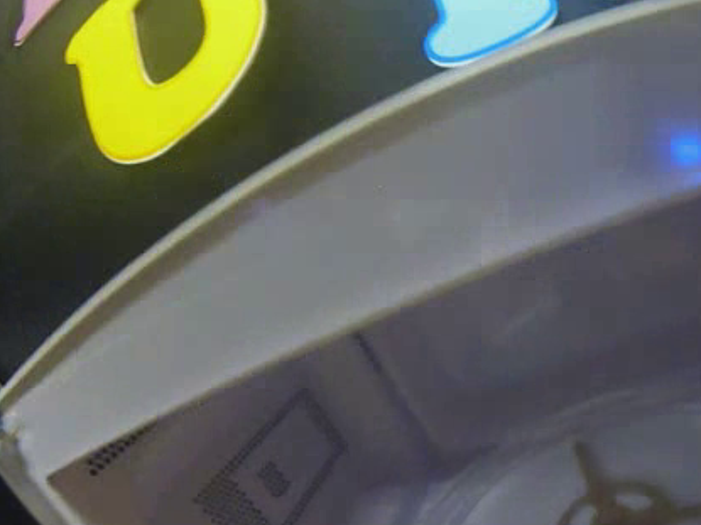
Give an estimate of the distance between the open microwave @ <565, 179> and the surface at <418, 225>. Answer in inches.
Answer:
0.9 inches
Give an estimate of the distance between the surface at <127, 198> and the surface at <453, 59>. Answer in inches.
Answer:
15.0 inches
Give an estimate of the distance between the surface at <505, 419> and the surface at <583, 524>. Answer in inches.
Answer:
5.3 inches
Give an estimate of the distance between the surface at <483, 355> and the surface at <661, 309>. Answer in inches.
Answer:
4.9 inches
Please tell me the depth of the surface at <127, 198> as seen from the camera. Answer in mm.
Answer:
591 millimetres
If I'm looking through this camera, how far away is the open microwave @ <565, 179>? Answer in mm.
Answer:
73 millimetres
